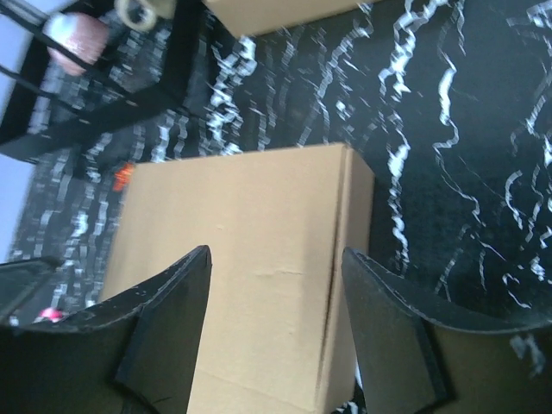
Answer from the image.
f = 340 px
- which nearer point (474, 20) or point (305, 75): point (474, 20)
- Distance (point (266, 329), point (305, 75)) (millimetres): 262
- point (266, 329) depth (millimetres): 242
